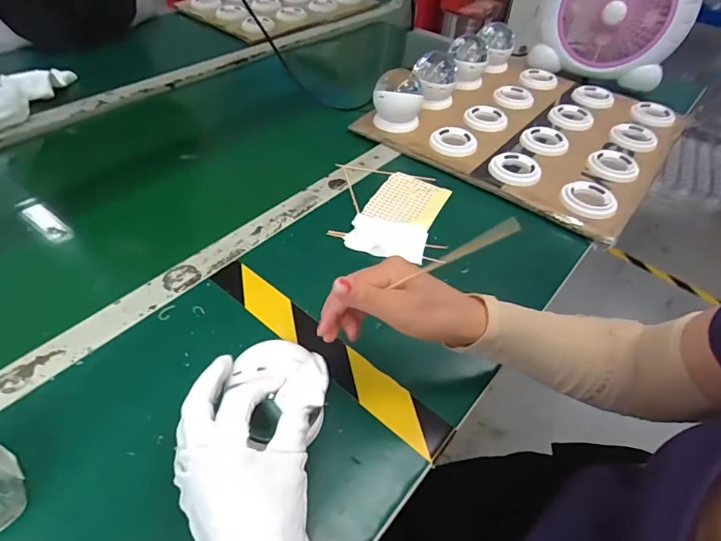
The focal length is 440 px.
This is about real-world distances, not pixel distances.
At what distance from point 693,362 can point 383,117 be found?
553mm

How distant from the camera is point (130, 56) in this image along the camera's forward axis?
1.052 metres

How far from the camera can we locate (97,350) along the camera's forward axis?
41.7 cm

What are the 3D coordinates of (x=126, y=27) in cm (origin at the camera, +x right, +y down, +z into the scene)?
(-55.3, -57.3, 103.3)

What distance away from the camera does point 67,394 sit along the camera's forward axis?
37.6 centimetres

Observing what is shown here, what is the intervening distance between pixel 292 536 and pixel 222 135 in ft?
2.404

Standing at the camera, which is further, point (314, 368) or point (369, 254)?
point (369, 254)

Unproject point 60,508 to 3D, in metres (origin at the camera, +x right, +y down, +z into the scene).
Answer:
(-0.224, 0.177, 0.327)

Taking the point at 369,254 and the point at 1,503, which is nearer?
the point at 1,503

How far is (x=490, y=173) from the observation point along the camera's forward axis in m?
0.625

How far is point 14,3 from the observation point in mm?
891

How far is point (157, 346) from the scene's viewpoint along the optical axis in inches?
16.57

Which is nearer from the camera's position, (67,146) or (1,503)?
(1,503)

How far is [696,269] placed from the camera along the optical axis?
1963mm

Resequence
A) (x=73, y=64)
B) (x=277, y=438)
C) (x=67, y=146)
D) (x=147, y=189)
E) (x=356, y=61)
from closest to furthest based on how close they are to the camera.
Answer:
1. (x=277, y=438)
2. (x=67, y=146)
3. (x=147, y=189)
4. (x=73, y=64)
5. (x=356, y=61)

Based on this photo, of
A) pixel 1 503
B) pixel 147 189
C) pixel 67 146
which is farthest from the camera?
pixel 147 189

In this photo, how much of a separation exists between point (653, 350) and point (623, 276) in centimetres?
153.3

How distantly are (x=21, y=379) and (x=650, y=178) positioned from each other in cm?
81.2

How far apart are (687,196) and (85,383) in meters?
2.559

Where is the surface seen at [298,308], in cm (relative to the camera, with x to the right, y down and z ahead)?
(-6.5, 4.0, 46.3)

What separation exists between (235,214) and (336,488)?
2.317 ft

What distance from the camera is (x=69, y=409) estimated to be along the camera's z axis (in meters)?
0.365

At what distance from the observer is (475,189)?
626mm
